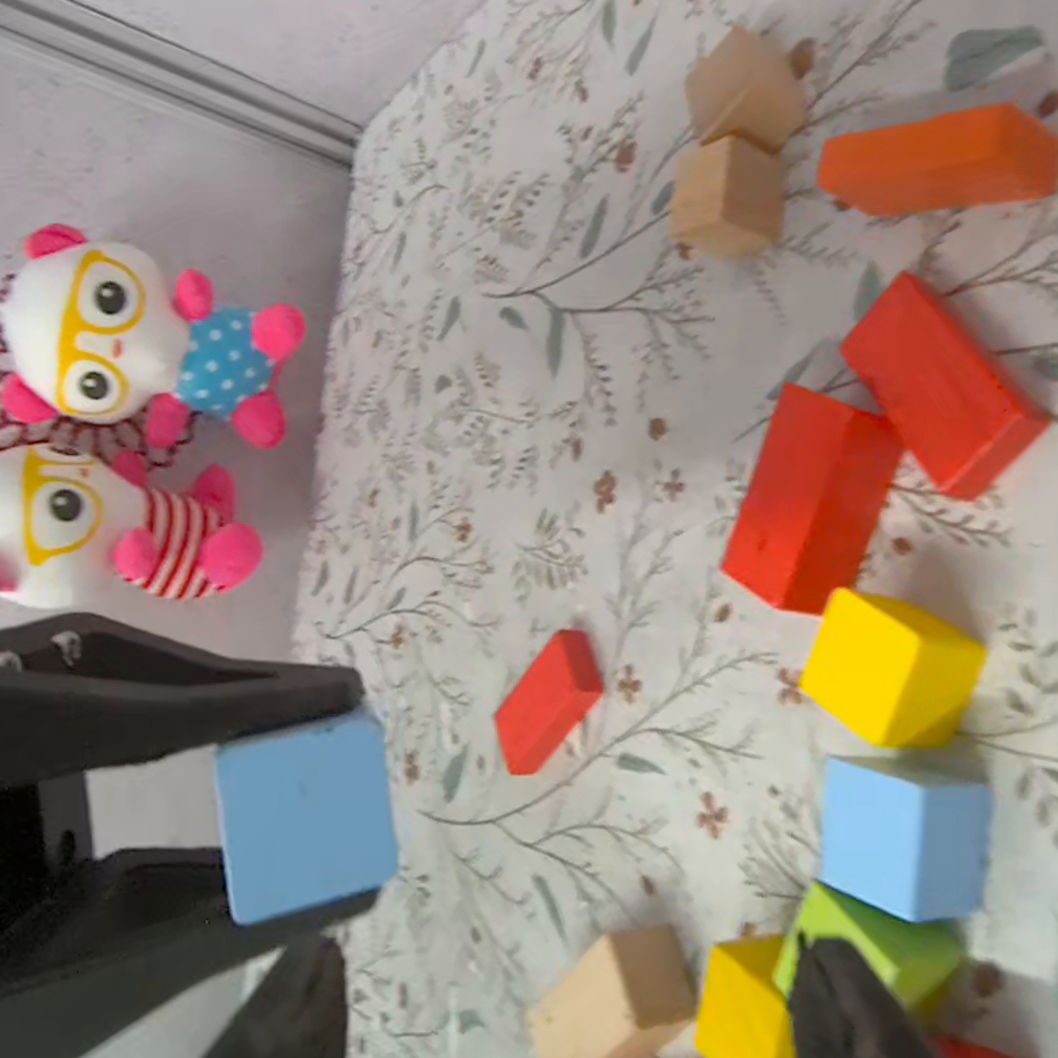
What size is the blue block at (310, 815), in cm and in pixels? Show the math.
Actual span ≈ 2.8 cm
Endpoints: (221, 837), (390, 796)
Span in the image = √((390 − 221)² + (837 − 796)²) = 174 px
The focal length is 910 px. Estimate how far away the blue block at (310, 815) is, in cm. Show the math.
Distance = focal length × actual span / span in the image = 910 × 2.8 / 174 = 14.6 cm
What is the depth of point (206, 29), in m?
0.71
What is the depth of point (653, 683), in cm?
35.1
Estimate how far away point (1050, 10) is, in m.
0.26
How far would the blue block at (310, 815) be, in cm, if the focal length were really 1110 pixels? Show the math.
Distance = focal length × actual span / span in the image = 1110 × 2.8 / 174 = 17.9 cm
